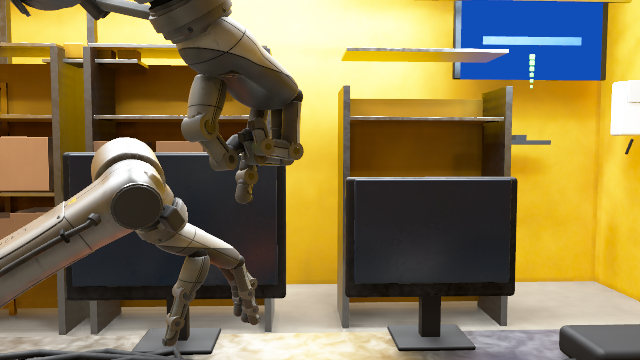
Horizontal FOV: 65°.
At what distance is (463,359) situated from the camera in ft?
4.440

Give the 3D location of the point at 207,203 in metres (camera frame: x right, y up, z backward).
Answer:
(-0.314, -0.066, -1.413)

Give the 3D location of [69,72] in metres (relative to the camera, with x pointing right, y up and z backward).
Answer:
(-1.834, 0.787, -3.711)

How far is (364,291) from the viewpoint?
145.9 centimetres

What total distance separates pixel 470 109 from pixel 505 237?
292.9 cm

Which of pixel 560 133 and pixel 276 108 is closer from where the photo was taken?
pixel 276 108

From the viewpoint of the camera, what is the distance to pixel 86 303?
4.005 meters

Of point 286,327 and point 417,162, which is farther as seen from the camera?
point 417,162

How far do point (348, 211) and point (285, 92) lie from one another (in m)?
1.027

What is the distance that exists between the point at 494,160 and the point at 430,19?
1.725 metres

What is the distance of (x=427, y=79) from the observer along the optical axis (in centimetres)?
494.6

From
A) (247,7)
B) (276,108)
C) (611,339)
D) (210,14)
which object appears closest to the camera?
(210,14)

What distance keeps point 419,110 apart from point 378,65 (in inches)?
37.29

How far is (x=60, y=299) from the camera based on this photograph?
362.9 centimetres

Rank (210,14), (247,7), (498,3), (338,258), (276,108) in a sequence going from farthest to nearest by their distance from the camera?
(247,7), (498,3), (338,258), (276,108), (210,14)

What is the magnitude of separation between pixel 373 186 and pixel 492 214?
0.352m

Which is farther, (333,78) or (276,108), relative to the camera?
(333,78)

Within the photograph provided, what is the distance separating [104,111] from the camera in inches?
149.28

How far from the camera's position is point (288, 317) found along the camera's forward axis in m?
4.031

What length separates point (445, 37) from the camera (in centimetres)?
492.8

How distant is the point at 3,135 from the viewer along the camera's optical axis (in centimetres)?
397.6

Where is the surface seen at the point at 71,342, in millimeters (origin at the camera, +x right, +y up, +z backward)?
(-719, -470, -1468)

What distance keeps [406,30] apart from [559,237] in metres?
2.573
